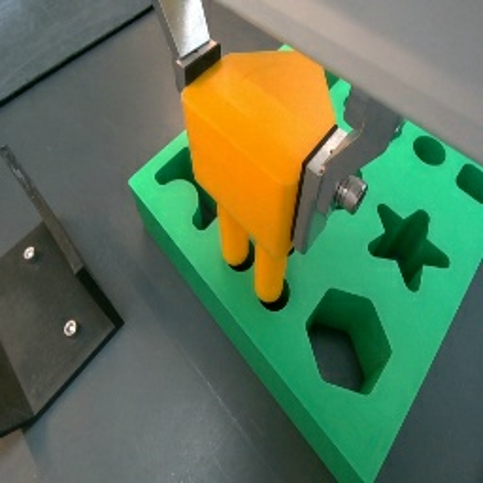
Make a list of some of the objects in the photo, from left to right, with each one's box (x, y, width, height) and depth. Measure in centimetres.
1. black plastic bracket: [0, 147, 123, 291]; 24.2 cm
2. green shape sorting board: [130, 123, 353, 358]; 20.4 cm

